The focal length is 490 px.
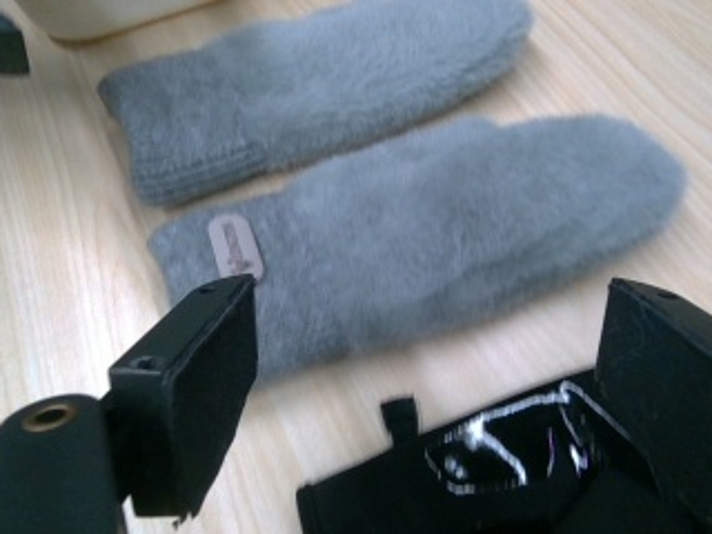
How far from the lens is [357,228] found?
0.649 feet

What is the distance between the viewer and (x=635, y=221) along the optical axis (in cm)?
19.2

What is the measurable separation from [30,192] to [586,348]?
0.276 m

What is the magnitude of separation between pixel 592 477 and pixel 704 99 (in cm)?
22.1

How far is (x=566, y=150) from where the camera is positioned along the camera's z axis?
207 millimetres

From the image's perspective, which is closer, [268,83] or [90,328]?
[90,328]

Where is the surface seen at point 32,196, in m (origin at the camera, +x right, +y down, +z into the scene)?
(-0.162, -0.035, 0.250)

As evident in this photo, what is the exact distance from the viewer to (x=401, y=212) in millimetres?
199

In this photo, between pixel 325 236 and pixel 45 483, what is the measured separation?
150 millimetres

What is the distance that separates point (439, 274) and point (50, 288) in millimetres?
175

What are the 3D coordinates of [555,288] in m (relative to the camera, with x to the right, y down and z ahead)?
(0.089, 0.009, 0.211)

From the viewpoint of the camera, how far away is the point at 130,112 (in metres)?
0.225

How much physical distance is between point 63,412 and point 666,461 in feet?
0.298

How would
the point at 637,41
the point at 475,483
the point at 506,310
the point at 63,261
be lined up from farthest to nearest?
the point at 637,41
the point at 63,261
the point at 506,310
the point at 475,483

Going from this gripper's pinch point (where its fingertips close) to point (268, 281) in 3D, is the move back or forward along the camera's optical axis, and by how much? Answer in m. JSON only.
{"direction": "forward", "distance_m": 0.073}

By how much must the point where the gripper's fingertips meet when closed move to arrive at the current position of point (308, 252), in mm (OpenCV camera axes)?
(-33, -12, 83)

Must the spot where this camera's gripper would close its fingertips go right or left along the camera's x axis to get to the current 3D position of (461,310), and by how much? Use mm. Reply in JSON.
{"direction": "right", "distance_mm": 27}

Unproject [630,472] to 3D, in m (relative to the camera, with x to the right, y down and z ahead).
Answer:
(0.097, 0.073, 0.165)

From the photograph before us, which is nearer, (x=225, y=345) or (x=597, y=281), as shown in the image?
(x=225, y=345)

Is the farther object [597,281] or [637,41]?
[637,41]

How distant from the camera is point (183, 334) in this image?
0.249ft

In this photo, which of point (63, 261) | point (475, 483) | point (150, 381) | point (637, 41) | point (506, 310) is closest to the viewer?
point (150, 381)

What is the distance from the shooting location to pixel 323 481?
6.70 inches

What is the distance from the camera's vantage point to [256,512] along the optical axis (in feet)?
0.582

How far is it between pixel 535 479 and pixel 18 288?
0.234m

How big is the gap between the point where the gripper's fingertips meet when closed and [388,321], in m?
0.072

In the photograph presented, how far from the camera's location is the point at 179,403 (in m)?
0.068
